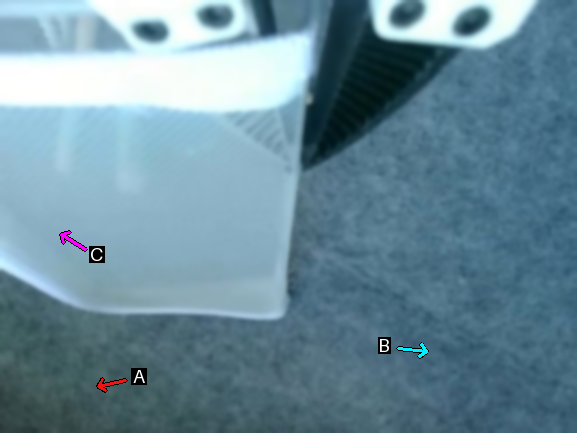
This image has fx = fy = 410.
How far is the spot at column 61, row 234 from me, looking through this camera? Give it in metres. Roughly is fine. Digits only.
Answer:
0.24
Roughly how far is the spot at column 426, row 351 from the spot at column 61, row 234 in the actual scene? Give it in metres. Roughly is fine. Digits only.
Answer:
0.24
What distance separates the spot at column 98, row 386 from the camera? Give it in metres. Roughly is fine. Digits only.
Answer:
0.29
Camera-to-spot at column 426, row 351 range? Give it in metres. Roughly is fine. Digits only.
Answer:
0.27
